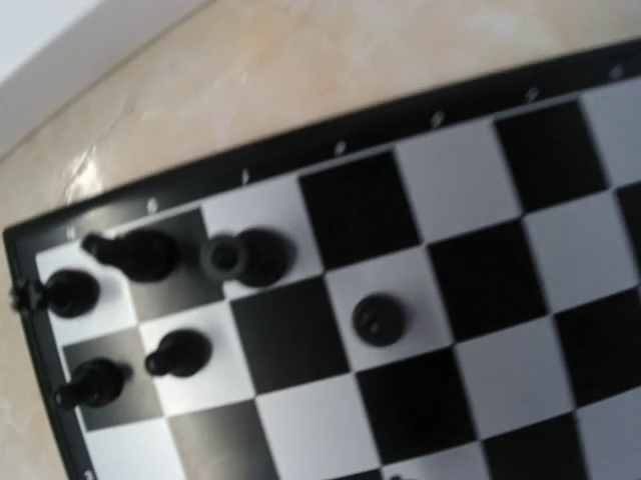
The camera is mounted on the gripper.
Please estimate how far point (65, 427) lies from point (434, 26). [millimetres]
~192 mm
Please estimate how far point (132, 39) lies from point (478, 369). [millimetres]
~165 mm
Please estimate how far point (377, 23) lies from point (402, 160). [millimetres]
~57 mm
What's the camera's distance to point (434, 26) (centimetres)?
~17.2 cm
